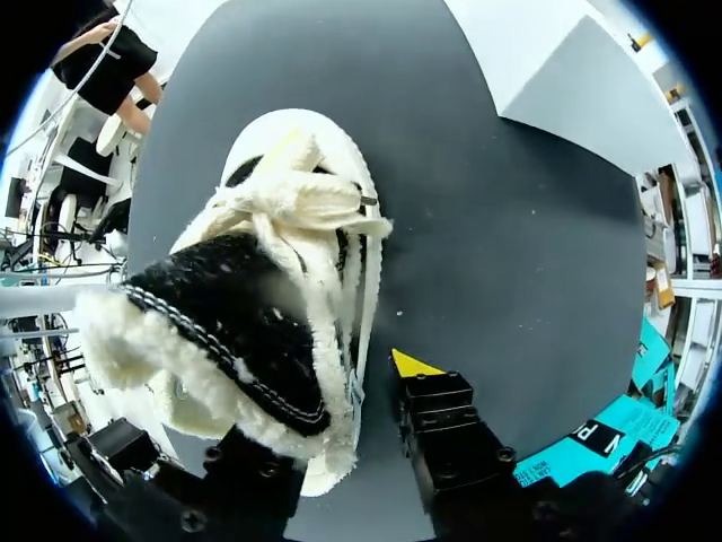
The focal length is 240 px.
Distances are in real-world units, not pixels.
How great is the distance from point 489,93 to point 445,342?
8.90 inches

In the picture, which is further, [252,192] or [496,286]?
[496,286]

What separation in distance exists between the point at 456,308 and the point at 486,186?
0.095 m

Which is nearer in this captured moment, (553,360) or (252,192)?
(252,192)

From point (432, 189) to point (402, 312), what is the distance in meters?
0.088

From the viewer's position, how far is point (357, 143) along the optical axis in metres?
0.158

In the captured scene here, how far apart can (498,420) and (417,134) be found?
0.824 feet

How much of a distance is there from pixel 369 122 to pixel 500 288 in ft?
0.522

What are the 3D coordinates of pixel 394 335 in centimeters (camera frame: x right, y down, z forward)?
(2.3, 4.7, 15.7)

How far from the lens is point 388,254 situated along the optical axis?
15.7 cm

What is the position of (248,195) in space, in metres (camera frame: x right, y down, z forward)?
(-0.036, -0.023, 0.068)

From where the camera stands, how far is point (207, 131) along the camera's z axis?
161mm

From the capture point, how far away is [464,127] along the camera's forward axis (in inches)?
6.14

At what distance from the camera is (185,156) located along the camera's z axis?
0.528 feet

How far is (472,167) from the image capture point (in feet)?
0.512

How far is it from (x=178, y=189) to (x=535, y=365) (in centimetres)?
35.5

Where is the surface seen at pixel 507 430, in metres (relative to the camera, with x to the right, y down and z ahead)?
(0.139, 0.156, 0.155)

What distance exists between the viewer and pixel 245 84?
0.526 ft

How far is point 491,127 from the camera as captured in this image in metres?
0.155

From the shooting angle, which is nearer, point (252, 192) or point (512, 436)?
point (252, 192)

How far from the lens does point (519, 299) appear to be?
155mm
